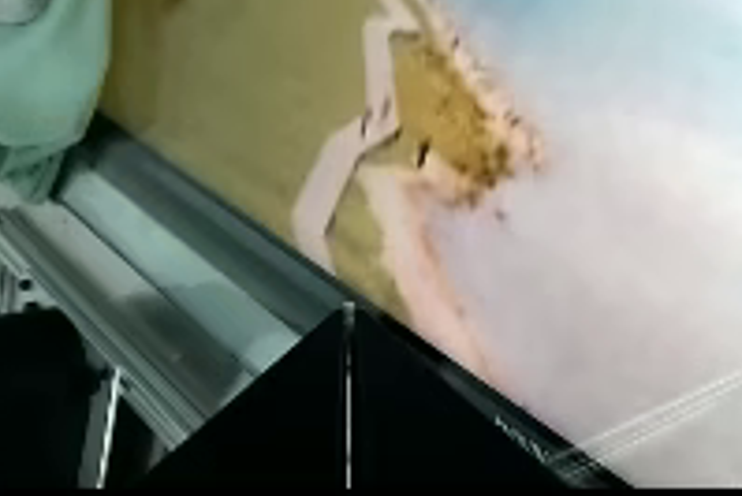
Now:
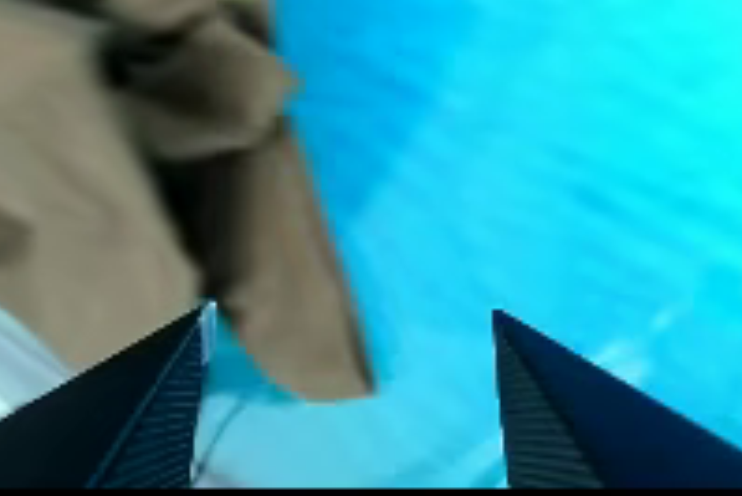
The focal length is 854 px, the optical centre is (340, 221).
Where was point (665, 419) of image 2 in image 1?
on the gripper
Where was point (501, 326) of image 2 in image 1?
on the gripper
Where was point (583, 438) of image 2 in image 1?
on the gripper
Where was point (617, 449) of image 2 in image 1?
on the gripper
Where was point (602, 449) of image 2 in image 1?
on the gripper
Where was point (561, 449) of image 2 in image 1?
on the gripper
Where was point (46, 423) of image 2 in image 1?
on the gripper
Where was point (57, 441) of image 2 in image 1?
on the gripper
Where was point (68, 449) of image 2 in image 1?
on the gripper
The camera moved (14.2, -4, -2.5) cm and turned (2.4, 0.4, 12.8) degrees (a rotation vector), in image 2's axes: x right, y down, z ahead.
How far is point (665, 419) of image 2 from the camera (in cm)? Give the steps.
In image 1: it moves with the camera, so can't triangulate
Depth by eye ≈ 11.1 cm
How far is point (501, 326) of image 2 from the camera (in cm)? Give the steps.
In image 1: it moves with the camera, so can't triangulate
Depth by eye ≈ 15.1 cm
